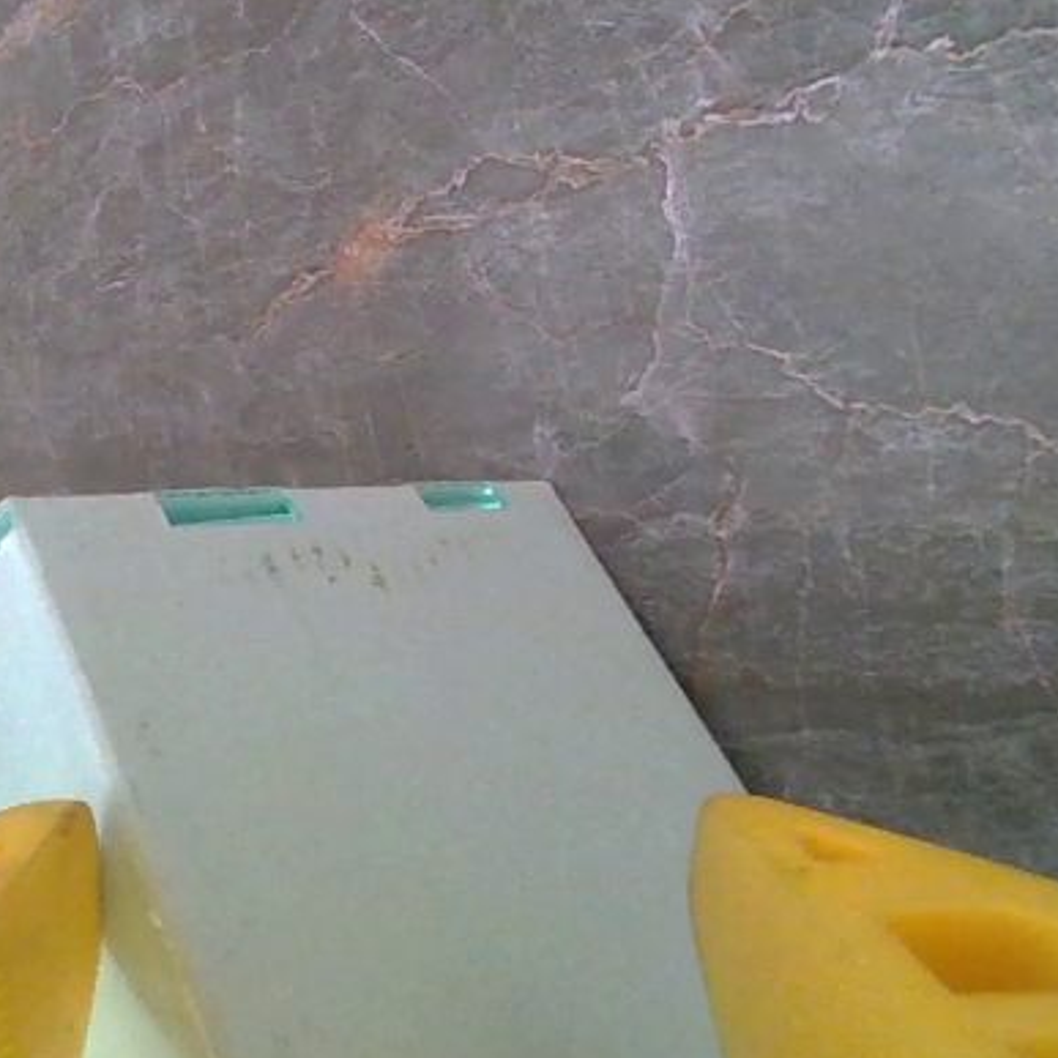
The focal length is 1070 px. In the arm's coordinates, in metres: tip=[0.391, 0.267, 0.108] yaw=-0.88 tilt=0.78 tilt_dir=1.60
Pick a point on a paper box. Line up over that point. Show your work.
Paper box: at (354, 785)
Going straight down, the gripper lands at: (752, 674)
Offset right in the picture: about -0.013 m
Offset up in the picture: about 0.000 m
Picture right, in the arm's axes = (cos(yaw), sin(yaw)) = (cos(-0.88), sin(-0.88)) = (0.637, -0.771)
Picture up, in the arm's axes = (-sin(yaw), cos(yaw)) = (0.771, 0.637)
Move = offset right * picture right + offset up * picture up = -0.013 * (0.637, -0.771) + 0.000 * (0.771, 0.637) = (-0.008, 0.010) m
Target = tip + move = (0.391, 0.267) + (-0.008, 0.010) = (0.383, 0.277) m
Distance to move = sqrt((-0.008)^2 + 0.010^2) = 0.013 m
Already lined up (within 0.02 m)? 0.013 < 0.02, so yes
